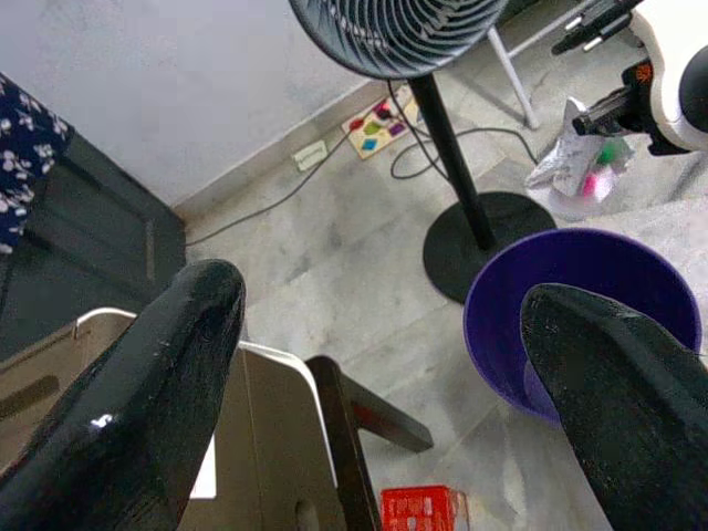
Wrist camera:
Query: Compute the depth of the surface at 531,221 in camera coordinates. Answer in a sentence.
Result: The depth is 935 mm.
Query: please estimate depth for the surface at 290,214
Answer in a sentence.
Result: The camera is 1293 mm from the surface at 290,214.
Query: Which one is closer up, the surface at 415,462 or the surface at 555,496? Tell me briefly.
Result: Closer: the surface at 555,496
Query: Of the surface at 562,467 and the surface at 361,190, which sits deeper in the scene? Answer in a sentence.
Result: The surface at 361,190 is farther.
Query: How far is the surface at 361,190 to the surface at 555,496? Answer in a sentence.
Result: The distance is about 816 mm.
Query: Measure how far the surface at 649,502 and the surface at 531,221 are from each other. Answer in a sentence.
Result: I get 938 mm.
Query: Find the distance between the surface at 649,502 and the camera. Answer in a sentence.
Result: The camera is 64 mm from the surface at 649,502.
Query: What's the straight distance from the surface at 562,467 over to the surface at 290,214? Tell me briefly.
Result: Best guess: 906 mm.
